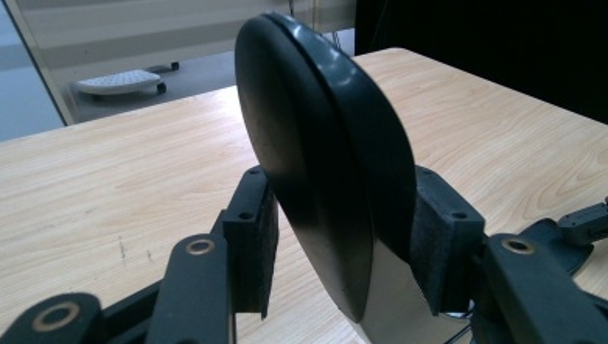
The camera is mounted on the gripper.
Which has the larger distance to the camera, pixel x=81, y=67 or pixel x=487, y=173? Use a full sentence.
Of pixel x=81, y=67 and pixel x=487, y=173, the more distant from the viewpoint is pixel x=81, y=67.
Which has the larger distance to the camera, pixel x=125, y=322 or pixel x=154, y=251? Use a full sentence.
Of pixel x=125, y=322 and pixel x=154, y=251, the more distant from the viewpoint is pixel x=154, y=251.
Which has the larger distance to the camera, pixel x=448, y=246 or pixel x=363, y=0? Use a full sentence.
Of pixel x=448, y=246 and pixel x=363, y=0, the more distant from the viewpoint is pixel x=363, y=0.
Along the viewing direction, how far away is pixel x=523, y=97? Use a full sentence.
Pixel x=523, y=97 is at a depth of 57.4 centimetres.
